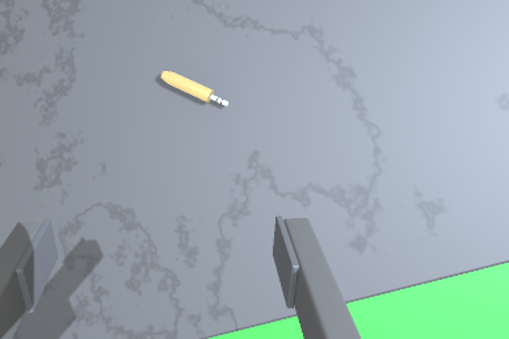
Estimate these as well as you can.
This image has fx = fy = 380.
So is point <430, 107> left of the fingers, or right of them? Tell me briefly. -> Going by the photo, right.
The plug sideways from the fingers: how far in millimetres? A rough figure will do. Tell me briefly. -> It comes to 8 millimeters to the right.
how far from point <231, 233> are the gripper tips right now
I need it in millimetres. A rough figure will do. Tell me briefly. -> 150 millimeters in a straight line.
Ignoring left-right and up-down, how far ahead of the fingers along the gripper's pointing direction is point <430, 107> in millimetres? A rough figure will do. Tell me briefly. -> Close to 129 millimeters.
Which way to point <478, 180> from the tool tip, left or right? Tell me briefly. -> I'd say right.
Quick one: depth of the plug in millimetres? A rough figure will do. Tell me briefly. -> Close to 271 millimeters.
